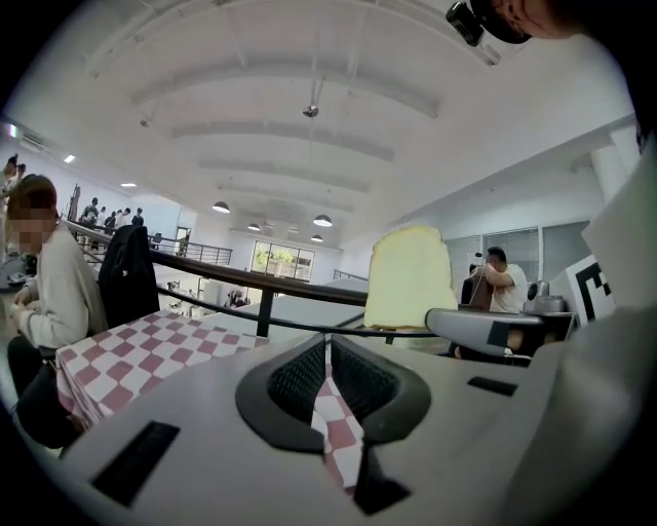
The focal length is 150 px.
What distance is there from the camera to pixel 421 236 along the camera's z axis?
0.173 meters

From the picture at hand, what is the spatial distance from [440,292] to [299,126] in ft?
11.355

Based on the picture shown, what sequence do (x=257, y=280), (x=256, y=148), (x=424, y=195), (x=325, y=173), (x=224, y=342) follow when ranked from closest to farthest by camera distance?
(x=224, y=342)
(x=257, y=280)
(x=424, y=195)
(x=256, y=148)
(x=325, y=173)

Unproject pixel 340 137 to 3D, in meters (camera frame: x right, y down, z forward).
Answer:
(0.245, -2.377, 2.486)

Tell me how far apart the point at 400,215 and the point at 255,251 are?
5.680 metres

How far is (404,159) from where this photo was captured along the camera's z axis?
7.644 feet

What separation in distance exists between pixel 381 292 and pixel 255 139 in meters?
3.954

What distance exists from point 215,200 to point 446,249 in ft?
21.622

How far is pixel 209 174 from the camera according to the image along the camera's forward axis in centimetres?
364.0

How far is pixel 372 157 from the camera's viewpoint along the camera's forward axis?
9.209ft

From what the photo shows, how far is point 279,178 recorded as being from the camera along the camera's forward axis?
153.77 inches

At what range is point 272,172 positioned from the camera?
12.057ft

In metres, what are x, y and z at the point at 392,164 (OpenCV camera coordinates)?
(1.352, -2.009, 2.773)

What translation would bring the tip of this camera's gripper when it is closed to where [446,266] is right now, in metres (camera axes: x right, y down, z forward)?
(0.128, -0.048, 0.042)

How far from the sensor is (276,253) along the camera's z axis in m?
6.191

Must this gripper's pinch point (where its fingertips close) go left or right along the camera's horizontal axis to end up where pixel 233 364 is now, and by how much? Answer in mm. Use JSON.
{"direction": "left", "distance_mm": 54}

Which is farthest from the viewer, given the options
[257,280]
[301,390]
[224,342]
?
[257,280]

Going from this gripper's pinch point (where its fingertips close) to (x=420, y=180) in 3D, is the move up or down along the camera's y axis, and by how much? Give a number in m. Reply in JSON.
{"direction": "up", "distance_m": 1.246}

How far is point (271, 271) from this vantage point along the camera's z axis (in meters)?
6.204

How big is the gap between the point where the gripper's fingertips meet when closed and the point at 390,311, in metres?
0.084

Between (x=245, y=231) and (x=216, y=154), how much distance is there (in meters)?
3.416

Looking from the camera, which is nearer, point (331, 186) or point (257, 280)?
point (257, 280)

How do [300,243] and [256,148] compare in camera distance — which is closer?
[256,148]

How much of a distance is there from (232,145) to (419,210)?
4.124m

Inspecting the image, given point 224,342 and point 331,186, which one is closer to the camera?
point 224,342

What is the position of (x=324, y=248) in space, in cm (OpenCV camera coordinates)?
(-10.5, -54.5, 622.8)

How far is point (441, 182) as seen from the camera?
1.499 m
